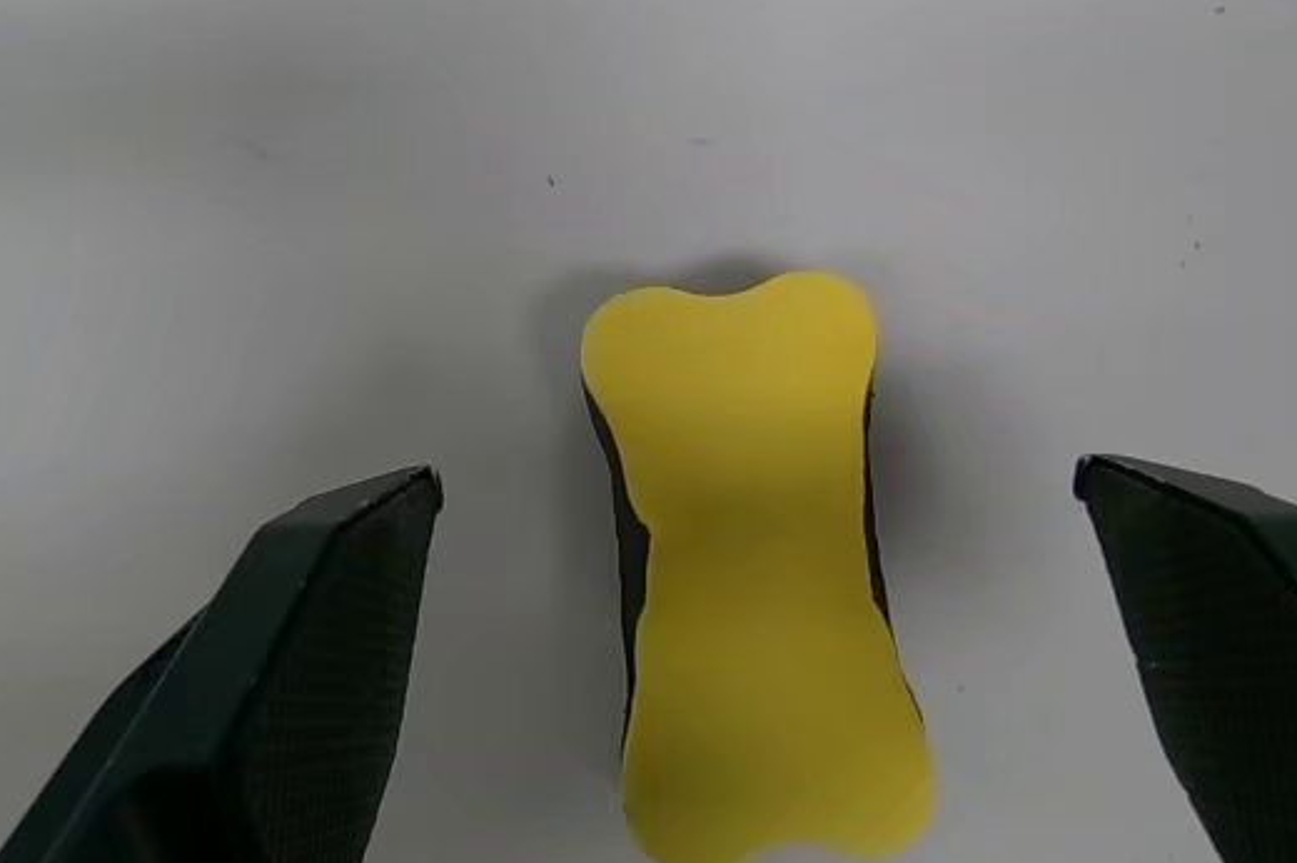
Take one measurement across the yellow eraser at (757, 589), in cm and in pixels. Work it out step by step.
True span ~ 6.3 cm
Edges: (727, 294), (784, 847)
Span in pixels = sqrt((784 - 727)**2 + (847 - 294)**2) = 556 px
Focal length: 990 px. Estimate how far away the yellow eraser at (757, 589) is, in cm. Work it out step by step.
Depth = focal length * true span / span in pixels = 990 * 6.3 / 556 = 11.2 cm
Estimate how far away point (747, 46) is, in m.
0.146
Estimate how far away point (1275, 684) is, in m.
0.072
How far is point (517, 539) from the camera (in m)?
0.130
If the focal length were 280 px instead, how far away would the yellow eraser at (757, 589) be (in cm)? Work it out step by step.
Depth = focal length * true span / span in pixels = 280 * 6.3 / 556 = 3.2 cm
